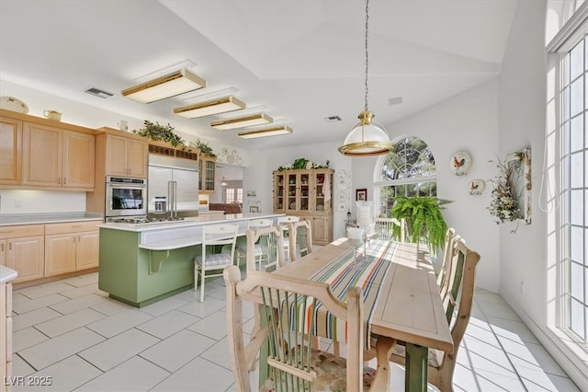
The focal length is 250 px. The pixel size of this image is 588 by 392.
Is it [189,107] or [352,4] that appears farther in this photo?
[189,107]

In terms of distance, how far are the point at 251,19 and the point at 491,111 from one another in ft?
10.5

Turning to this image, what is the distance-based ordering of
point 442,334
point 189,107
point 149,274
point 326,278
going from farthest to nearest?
point 189,107 > point 149,274 > point 326,278 > point 442,334

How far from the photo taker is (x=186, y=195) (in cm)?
532

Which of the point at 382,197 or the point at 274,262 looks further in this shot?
the point at 382,197

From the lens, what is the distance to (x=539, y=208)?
225 cm

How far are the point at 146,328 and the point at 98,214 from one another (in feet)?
8.76

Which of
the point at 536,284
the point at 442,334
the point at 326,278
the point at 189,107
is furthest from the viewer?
the point at 189,107

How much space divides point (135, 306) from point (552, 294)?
12.9ft

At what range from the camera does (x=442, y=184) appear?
4035mm

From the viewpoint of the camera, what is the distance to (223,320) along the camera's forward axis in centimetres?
251

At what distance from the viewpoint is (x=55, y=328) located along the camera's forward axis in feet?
7.58

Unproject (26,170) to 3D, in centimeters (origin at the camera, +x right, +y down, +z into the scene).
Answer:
(-362, -34, 342)

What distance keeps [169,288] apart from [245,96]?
2.79 meters

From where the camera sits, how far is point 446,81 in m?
3.30

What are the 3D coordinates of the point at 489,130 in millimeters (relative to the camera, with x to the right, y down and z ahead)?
(2573, -866, 3336)

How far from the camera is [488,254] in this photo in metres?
3.37

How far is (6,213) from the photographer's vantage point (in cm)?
352

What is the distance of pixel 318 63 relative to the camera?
10.5 ft

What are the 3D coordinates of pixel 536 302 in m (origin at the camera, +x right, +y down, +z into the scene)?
(2.20, 0.96, 2.30)

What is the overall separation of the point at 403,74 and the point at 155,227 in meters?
3.40

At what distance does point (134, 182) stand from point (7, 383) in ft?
12.3

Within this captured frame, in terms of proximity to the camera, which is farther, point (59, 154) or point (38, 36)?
point (59, 154)
